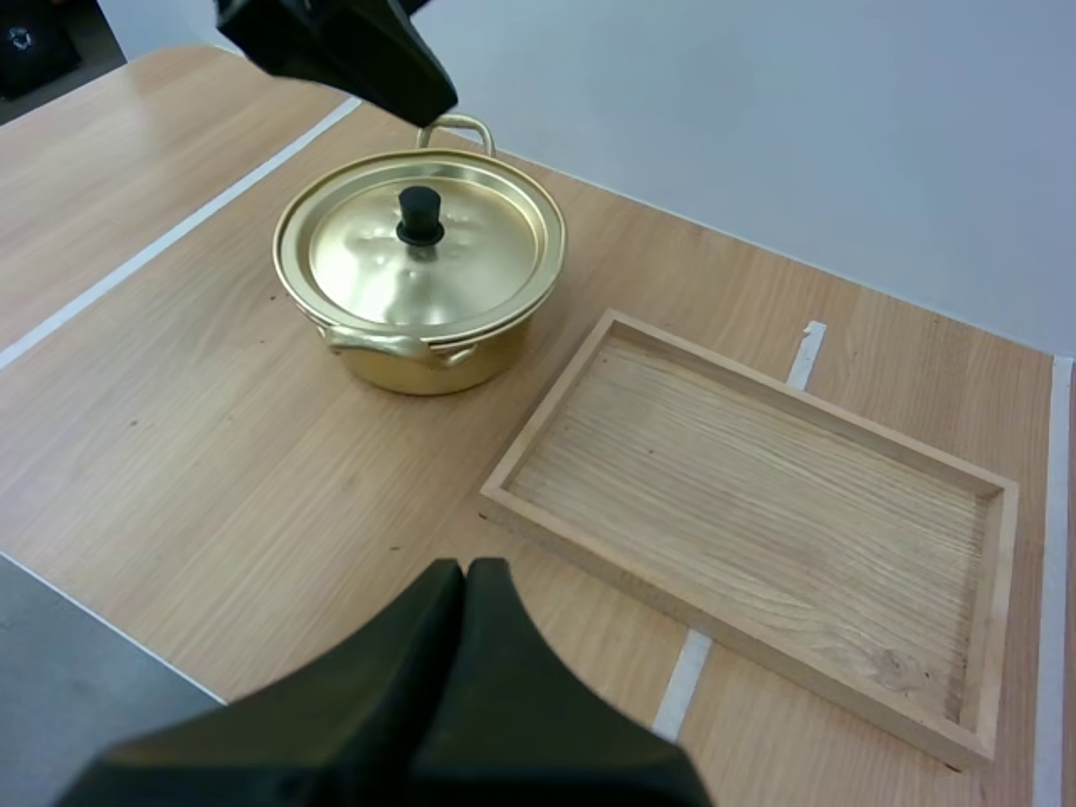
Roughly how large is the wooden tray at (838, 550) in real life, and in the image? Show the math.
True size ≈ 25.8 cm
Edges: (549, 395), (1004, 635)
Apparent size = √((1004 − 549)² + (635 − 395)²) = 514 px
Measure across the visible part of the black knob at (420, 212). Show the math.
True size ≈ 3.2 cm
Edges: (420, 187), (420, 246)
Apparent size = 246 − 187 = 59 px
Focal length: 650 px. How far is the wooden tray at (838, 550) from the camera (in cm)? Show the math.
Depth = focal length × true size / apparent size = 650 × 25.8 / 514 = 32.6 cm
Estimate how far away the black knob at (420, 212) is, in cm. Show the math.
Depth = focal length × true size / apparent size = 650 × 3.2 / 59 = 35.3 cm
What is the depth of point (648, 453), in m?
0.380
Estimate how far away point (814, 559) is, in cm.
34.7
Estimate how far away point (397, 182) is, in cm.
42.1
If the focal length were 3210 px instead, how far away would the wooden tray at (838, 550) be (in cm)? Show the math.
Depth = focal length × true size / apparent size = 3210 × 25.8 / 514 = 161.1 cm
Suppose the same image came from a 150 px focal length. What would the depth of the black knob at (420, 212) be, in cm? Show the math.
Depth = focal length × true size / apparent size = 150 × 3.2 / 59 = 8.1 cm
